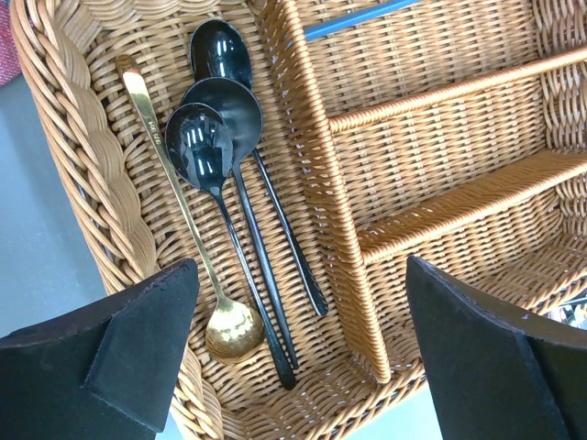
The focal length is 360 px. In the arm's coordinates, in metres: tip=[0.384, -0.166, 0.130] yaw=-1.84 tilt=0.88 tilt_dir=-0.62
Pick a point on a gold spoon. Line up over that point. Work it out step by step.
Gold spoon: pixel (235, 334)
Going straight down, the gripper lands at: (245, 241)
Gap right in the image ~ -0.009 m
Gap up in the image ~ -0.063 m
Image right, in the arm's axes = (cos(yaw), sin(yaw)) = (cos(-1.84), sin(-1.84)) = (-0.266, -0.964)
Image up, in the arm's axes = (-sin(yaw), cos(yaw)) = (0.964, -0.266)
Move = gap right * image right + gap up * image up = -0.009 * (-0.266, -0.964) + (-0.063) * (0.964, -0.266) = (-0.058, 0.025) m
Goal = tip + move = (0.384, -0.166) + (-0.058, 0.025) = (0.326, -0.141) m
Distance to move = sqrt((-0.058)**2 + 0.025**2) = 0.063 m
Lined up before moving (within 0.02 m)? 0.063 >= 0.02, so no
